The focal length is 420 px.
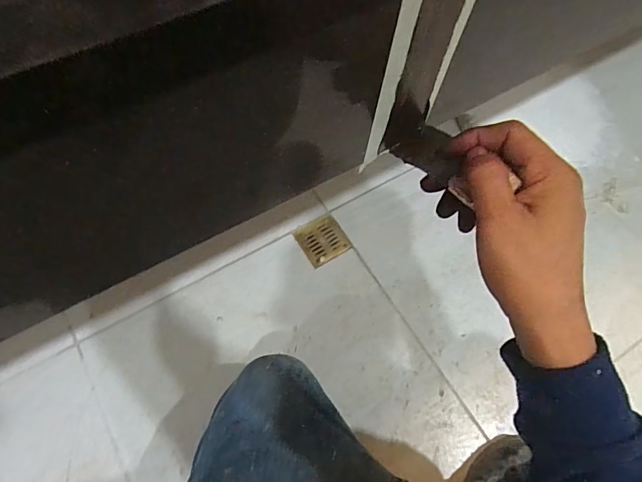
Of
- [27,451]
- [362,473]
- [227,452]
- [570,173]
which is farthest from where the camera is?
[27,451]

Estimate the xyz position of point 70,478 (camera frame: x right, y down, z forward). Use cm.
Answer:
(-44.9, 42.5, 75.2)

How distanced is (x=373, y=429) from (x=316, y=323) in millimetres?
233

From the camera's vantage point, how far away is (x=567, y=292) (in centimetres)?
24.1

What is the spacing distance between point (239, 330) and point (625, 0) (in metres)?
1.52

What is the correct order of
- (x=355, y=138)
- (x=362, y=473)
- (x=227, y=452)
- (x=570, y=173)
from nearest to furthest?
(x=570, y=173) < (x=355, y=138) < (x=362, y=473) < (x=227, y=452)

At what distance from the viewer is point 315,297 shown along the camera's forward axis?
91.3cm

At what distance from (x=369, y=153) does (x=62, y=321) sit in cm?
80.2

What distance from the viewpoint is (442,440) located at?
805 millimetres

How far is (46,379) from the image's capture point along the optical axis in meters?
0.81

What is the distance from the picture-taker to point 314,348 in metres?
0.86

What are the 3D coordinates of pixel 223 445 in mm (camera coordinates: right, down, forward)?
(-125, 261, 537)

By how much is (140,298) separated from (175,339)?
0.393 feet

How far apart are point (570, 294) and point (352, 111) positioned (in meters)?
0.18

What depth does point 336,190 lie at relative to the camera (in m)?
1.01

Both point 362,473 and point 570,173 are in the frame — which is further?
point 362,473

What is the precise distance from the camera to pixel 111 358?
839mm

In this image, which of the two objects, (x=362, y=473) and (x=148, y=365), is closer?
(x=362, y=473)

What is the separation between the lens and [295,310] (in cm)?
90.0

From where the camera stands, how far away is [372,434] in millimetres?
803

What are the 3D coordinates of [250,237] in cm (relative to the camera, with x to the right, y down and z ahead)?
(-16.4, -0.9, 97.9)

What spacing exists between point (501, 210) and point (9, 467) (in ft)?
3.05
